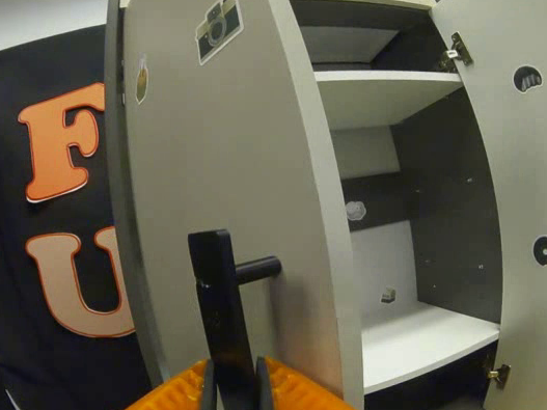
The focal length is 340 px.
- 3D distance between the spot at (194, 384) and the spot at (306, 362): 4.6 cm
- estimated 3D distance, the spot at (230, 161) to the spot at (285, 270): 6.4 cm
- measured depth of the spot at (230, 161): 15.5 cm
- distance from camera to the spot at (0, 239): 59.0 cm
